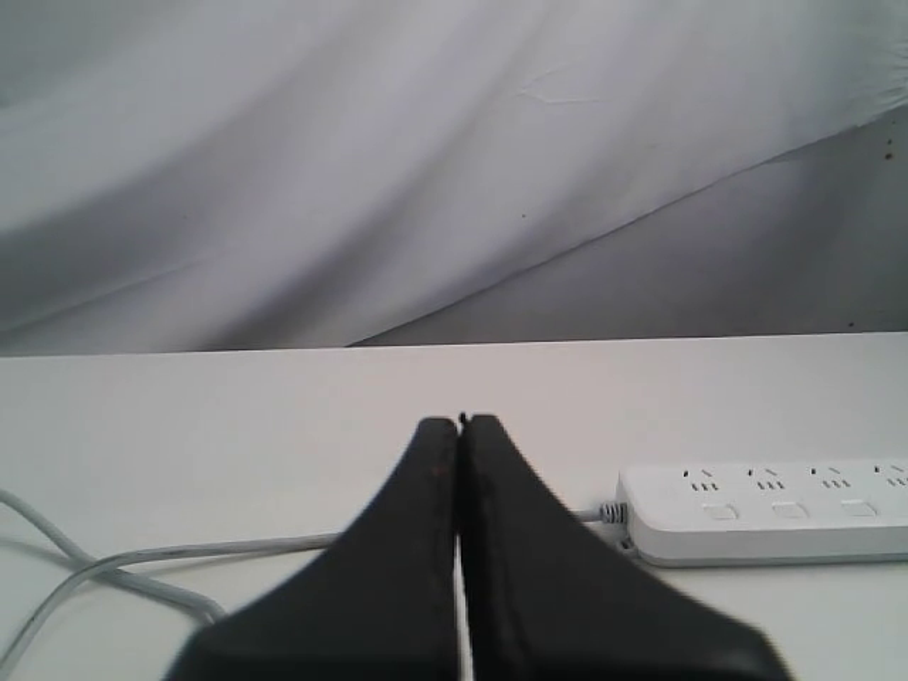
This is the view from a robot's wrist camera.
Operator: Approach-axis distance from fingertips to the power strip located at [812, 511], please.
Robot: 24.6cm ahead.
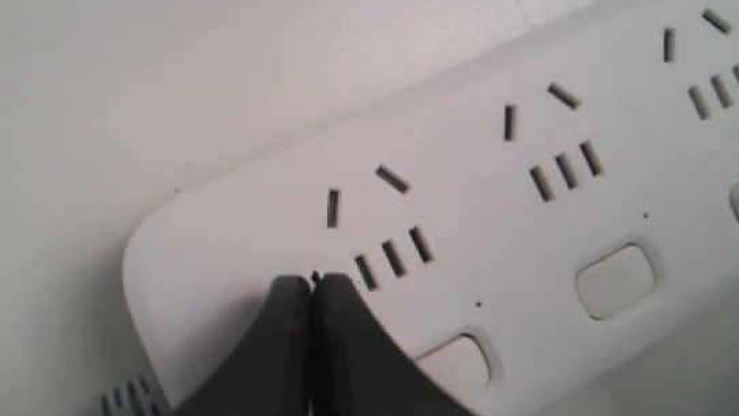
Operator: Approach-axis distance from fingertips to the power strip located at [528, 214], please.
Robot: 2.8cm ahead.
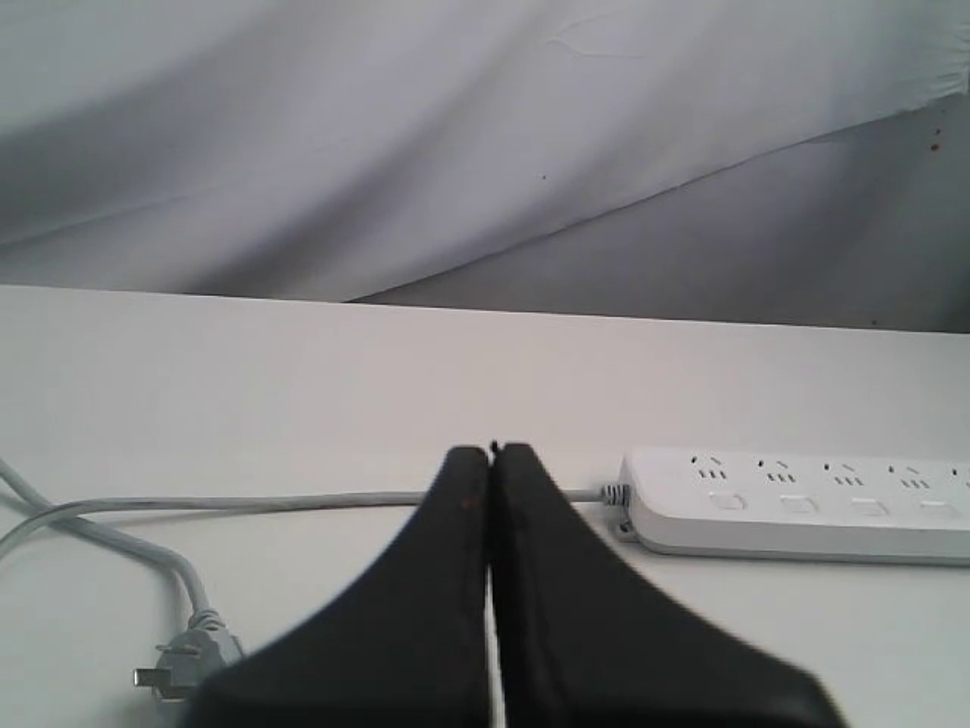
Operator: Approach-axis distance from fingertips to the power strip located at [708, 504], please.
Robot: 25.5cm ahead.
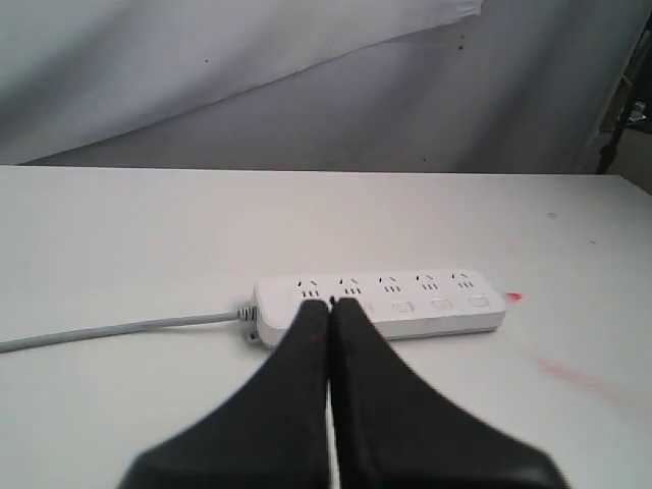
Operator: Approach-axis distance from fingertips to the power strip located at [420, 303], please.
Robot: 31.5cm ahead.
